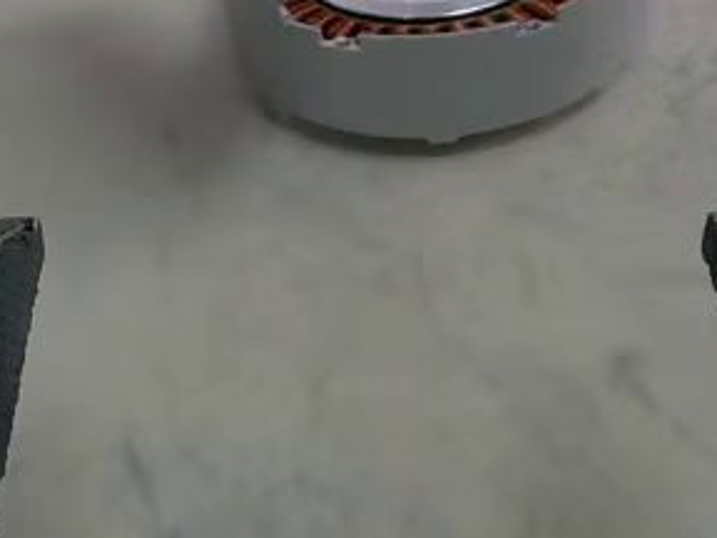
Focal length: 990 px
<question>The spot at pixel (x=105, y=536) is less than 24 cm from camera, true? True or false?</question>
<answer>True.</answer>
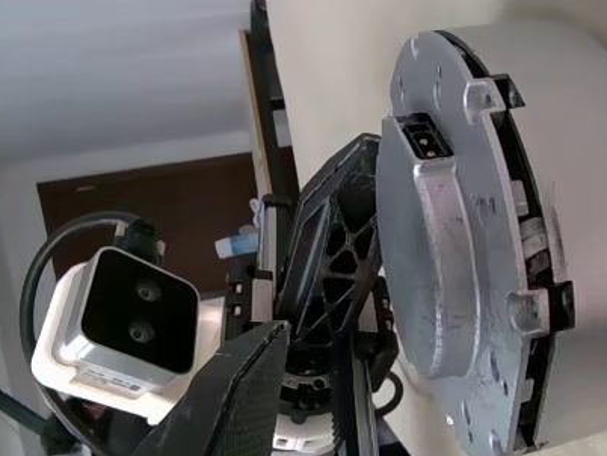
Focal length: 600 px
<question>The spot at pixel (x=94, y=332) is less than 10 cm from camera, true? True or false?</question>
<answer>False.</answer>
